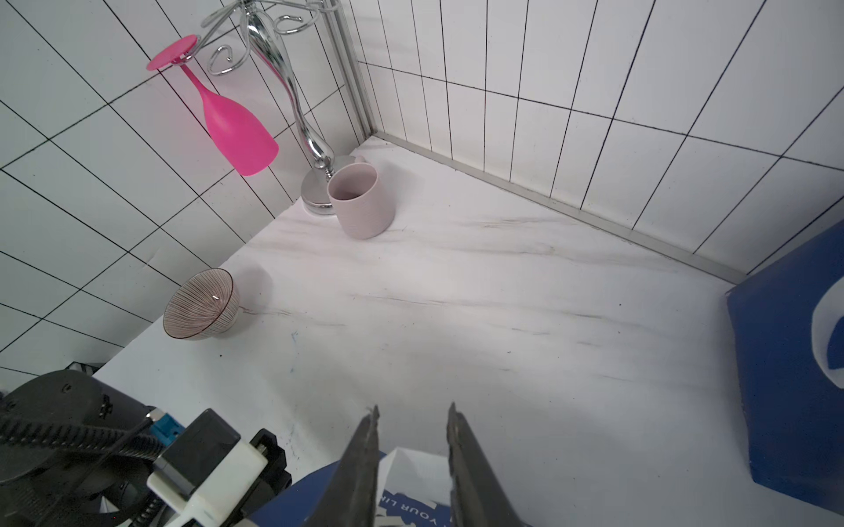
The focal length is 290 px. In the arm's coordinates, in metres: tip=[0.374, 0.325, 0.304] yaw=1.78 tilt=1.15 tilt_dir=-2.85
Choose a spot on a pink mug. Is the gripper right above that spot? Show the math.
Pink mug: pixel (361, 200)
Spot straight below the gripper: (457, 491)
Error right in the picture ~ -0.115 m
Error up in the picture ~ 0.345 m
Picture right, in the arm's axes = (cos(yaw), sin(yaw)) = (cos(1.78), sin(1.78)) = (-0.208, 0.978)
Picture up, in the arm's axes = (-sin(yaw), cos(yaw)) = (-0.978, -0.208)
Move = error right * picture right + error up * picture up = -0.115 * (-0.208, 0.978) + 0.345 * (-0.978, -0.208) = (-0.313, -0.184) m
Goal = tip + move = (0.374, 0.325) + (-0.313, -0.184) = (0.061, 0.141) m
Length of the move = sqrt((-0.313)**2 + (-0.184)**2) = 0.363 m
Lined up (within 0.02 m)? 0.363 >= 0.02, so no
